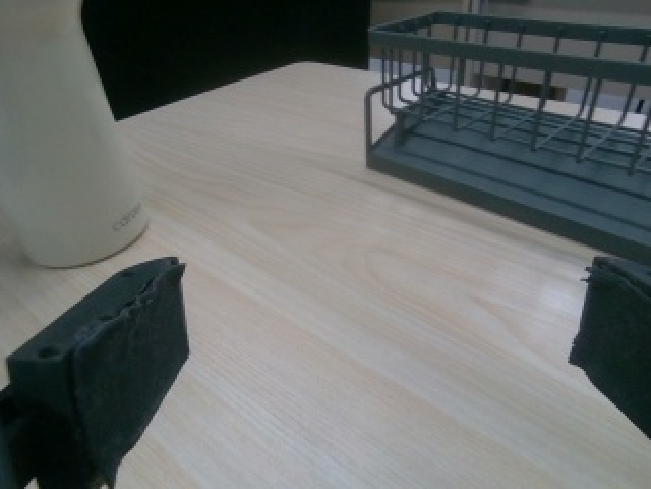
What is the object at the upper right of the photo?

A dark grey wire rack or basket

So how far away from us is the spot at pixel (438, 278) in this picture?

Around 25.4 cm.

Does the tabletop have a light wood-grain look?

Yes, it does.

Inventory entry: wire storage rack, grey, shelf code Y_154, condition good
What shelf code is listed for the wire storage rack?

The shelf code listed is Y_154.

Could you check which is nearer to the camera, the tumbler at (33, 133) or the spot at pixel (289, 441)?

The spot at pixel (289, 441).

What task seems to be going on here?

An open, empty gripper is over a table, perhaps about to pick something up, but the exact task isn't clear.

